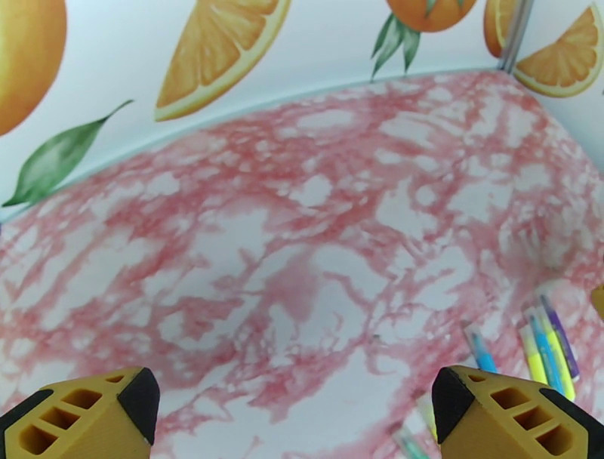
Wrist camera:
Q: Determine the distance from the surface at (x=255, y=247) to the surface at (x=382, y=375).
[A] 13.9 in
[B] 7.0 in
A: [B]
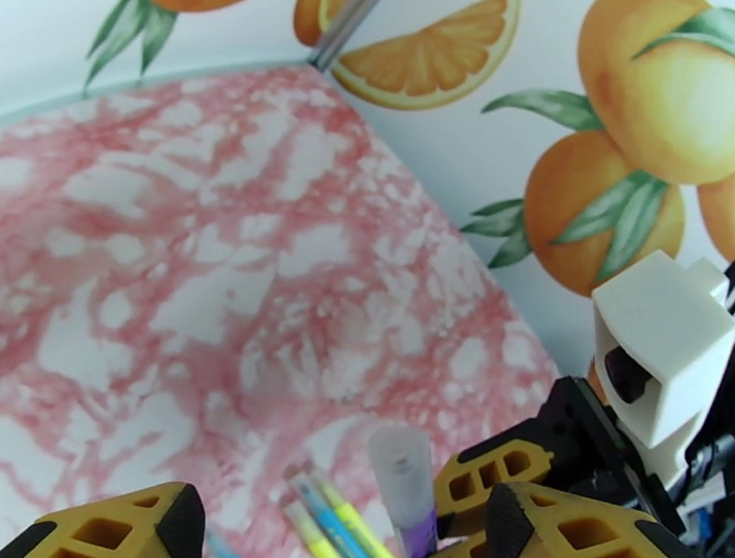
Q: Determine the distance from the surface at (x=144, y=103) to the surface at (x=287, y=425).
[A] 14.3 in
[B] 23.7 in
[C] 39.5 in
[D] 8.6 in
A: [A]
